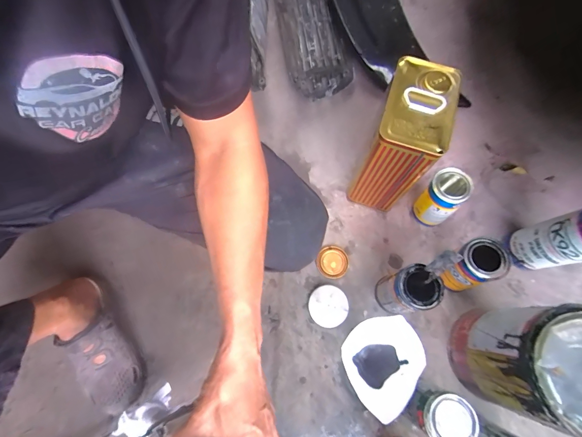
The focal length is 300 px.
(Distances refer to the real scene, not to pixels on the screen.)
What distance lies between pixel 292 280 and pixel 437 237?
0.323 metres

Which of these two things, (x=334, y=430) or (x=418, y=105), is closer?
(x=418, y=105)

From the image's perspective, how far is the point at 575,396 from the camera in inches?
14.51

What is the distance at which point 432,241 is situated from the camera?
2.120 ft

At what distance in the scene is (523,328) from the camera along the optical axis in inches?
16.11

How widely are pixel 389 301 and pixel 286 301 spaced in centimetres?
19.5

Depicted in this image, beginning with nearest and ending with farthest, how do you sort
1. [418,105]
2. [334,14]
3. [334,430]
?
[418,105], [334,430], [334,14]

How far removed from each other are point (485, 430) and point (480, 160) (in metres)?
0.561

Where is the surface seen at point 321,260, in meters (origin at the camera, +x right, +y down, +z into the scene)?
(0.062, 0.087, 0.618)

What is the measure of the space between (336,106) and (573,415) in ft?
2.276

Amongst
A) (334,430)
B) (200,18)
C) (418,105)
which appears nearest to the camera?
(200,18)

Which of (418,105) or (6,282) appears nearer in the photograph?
(418,105)

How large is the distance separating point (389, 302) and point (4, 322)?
0.589 meters

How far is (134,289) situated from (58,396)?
0.222m

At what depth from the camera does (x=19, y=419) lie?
1.815 feet

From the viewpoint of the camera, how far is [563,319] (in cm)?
39.1

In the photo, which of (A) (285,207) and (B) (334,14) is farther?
(B) (334,14)

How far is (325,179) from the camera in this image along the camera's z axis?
688 mm

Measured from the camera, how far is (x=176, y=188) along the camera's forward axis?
1.335 feet

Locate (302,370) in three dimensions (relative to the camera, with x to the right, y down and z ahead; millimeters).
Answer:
(22, 284, 564)

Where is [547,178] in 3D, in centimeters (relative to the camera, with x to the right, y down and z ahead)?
(59.6, -9.3, 70.2)

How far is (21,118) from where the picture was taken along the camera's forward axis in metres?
0.215

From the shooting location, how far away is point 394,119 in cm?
45.5
